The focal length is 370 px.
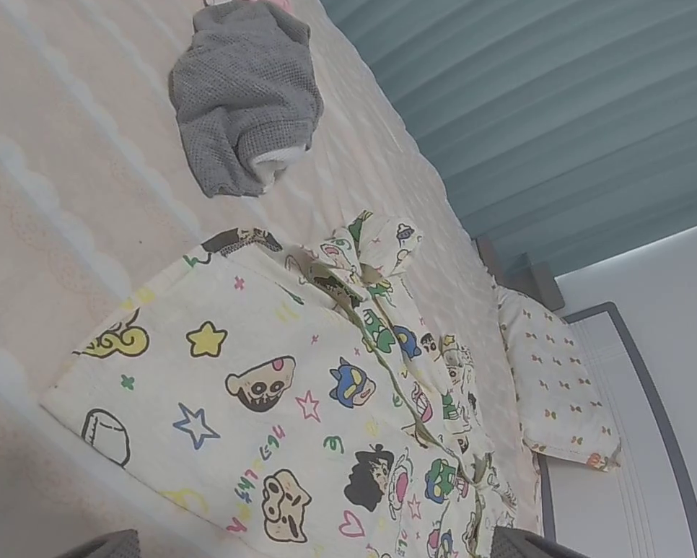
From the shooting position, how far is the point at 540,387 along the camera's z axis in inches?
39.50

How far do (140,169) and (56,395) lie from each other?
15.5 centimetres

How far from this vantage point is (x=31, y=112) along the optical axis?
16.3 centimetres

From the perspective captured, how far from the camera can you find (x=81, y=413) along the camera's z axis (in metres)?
0.126

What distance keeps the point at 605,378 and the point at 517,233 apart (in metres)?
0.800

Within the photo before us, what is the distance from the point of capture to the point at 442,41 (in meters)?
1.303

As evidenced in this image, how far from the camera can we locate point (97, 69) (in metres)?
0.218

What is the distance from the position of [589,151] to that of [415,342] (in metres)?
1.523

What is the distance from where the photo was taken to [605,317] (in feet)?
4.605

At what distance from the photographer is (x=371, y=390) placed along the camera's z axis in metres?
0.321

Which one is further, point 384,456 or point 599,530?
point 599,530

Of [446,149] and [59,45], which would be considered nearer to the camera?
[59,45]

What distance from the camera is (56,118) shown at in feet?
0.581

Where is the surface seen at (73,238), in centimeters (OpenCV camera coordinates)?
(-13.6, -2.5, 16.1)

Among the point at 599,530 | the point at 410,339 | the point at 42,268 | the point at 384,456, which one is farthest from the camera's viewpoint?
the point at 599,530

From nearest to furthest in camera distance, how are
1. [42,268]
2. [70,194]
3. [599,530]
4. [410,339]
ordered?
[42,268] < [70,194] < [410,339] < [599,530]

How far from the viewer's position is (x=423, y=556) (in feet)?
0.956

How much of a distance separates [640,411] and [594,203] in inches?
37.47

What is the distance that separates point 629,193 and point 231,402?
1.915 m

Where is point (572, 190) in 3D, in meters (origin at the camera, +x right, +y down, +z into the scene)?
(0.987, -0.418, 1.550)

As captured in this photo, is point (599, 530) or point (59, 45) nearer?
point (59, 45)

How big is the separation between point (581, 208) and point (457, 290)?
1174 mm

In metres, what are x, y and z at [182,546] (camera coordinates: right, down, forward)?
(-0.076, 0.121, 0.133)
